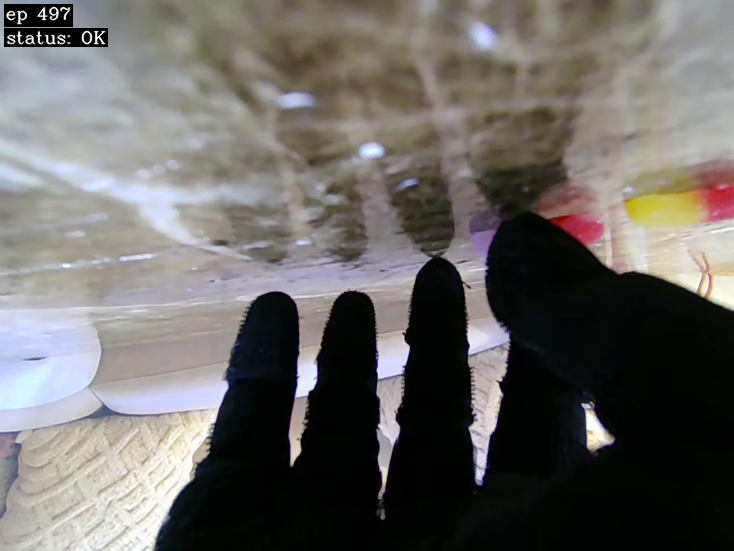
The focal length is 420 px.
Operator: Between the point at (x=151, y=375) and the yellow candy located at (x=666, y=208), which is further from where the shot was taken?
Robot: point at (x=151, y=375)
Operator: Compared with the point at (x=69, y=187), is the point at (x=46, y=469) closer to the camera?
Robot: no
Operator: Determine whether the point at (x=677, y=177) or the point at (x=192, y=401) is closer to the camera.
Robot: point at (x=677, y=177)
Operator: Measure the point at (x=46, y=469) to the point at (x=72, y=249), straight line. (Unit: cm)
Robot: 53.1
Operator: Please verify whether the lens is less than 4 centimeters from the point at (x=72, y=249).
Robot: no
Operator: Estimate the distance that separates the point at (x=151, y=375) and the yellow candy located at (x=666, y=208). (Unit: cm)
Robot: 54.2
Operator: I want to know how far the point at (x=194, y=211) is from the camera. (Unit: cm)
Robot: 7.2
